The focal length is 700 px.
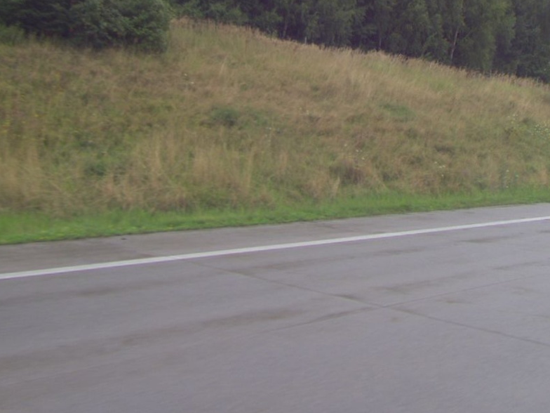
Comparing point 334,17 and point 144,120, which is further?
point 334,17

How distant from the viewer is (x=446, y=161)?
25.7 meters

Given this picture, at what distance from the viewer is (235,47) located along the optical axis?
30591mm

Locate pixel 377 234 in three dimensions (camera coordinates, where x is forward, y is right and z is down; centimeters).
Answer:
(1251, 182, 49)

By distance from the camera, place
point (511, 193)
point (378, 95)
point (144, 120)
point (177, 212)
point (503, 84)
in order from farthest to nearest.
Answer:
point (503, 84)
point (378, 95)
point (511, 193)
point (144, 120)
point (177, 212)

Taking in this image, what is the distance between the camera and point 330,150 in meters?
22.6

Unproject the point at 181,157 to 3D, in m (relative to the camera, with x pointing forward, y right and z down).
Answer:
(19.23, -2.58, -1.30)

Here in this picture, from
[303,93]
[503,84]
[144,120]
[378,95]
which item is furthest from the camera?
[503,84]

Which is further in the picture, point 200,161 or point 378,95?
point 378,95

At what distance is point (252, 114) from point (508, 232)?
12.0m

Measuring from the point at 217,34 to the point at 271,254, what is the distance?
23474mm

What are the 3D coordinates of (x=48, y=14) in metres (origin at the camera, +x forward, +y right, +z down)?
(23.68, -7.80, -6.36)

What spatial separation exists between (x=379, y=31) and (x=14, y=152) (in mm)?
38037

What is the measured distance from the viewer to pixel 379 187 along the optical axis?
21.8 metres

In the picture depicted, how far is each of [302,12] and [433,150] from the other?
20.4 m

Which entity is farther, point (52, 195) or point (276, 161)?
point (276, 161)

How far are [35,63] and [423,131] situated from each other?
1484 centimetres

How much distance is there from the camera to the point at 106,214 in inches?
604

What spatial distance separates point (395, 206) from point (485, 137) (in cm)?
1450

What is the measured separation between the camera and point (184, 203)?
16.8m

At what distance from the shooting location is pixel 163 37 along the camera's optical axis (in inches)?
1040

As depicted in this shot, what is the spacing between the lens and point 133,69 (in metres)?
24.2

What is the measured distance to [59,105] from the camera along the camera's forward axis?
63.7 ft
